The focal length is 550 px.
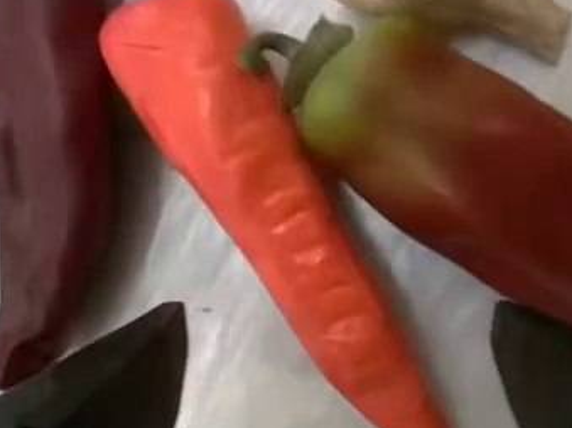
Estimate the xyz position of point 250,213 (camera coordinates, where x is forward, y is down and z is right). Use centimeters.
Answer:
(13.7, 0.0, -0.9)

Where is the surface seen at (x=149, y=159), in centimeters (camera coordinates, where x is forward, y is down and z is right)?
(17.9, -1.8, -4.4)

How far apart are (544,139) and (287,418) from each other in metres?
0.107

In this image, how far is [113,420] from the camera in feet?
0.238

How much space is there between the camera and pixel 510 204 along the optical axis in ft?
0.398

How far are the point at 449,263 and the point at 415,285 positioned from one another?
1.1 centimetres

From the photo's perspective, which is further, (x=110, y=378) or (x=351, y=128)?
(x=351, y=128)

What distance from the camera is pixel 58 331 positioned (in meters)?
0.159

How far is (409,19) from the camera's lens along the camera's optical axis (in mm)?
128

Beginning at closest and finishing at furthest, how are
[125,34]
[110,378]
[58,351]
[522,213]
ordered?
1. [110,378]
2. [522,213]
3. [125,34]
4. [58,351]

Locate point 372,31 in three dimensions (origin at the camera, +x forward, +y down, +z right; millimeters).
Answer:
(127, -42, 20)

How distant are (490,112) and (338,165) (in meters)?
0.037

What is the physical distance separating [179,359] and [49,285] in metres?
0.072

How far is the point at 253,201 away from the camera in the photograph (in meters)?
0.136

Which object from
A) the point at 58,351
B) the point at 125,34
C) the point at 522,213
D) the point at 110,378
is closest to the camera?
the point at 110,378

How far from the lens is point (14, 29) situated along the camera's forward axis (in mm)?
146

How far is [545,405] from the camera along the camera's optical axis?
86 mm

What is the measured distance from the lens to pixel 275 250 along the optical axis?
0.137m

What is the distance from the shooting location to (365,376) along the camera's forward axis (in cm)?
13.6

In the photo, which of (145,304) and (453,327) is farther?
(145,304)

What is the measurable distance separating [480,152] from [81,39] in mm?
107

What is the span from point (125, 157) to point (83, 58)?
0.130ft

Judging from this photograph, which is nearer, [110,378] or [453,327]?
[110,378]
